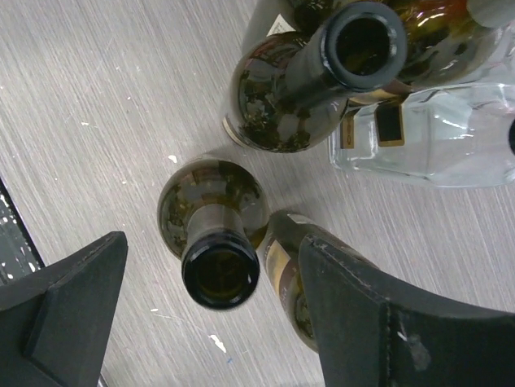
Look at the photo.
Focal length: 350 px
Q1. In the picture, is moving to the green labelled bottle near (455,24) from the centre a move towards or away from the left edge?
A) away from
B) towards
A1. A

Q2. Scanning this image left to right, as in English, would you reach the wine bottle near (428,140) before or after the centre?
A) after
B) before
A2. A

